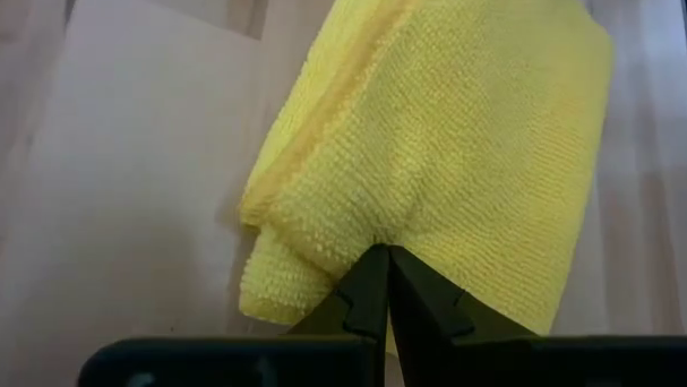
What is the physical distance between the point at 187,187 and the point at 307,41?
53mm

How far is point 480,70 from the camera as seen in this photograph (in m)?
0.13

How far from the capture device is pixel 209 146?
0.285ft

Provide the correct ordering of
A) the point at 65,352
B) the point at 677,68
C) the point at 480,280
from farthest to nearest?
the point at 677,68, the point at 480,280, the point at 65,352

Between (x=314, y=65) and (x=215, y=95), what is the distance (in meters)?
0.03

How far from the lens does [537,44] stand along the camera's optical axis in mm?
152

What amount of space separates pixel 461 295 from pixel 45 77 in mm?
93

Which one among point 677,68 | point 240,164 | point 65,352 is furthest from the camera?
point 677,68

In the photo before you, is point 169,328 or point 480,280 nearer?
point 169,328

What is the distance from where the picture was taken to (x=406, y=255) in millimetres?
97

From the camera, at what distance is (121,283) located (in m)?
0.07

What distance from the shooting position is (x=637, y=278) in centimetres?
17.0

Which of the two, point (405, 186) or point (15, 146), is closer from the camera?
point (15, 146)

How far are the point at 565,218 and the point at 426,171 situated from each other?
0.234 feet

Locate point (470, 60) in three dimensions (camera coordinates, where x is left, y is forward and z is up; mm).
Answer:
(-45, 129, 47)

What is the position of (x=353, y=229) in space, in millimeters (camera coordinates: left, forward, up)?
(-3, 98, -10)

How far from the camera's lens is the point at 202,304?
81 millimetres

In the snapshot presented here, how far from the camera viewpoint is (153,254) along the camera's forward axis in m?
0.08

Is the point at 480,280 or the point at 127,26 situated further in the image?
the point at 480,280

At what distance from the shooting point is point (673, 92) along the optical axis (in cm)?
21.8

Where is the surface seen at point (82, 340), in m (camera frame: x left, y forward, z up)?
(0.050, 0.071, -0.028)

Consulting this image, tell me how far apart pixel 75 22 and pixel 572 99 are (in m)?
0.18

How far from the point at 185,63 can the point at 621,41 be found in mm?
225
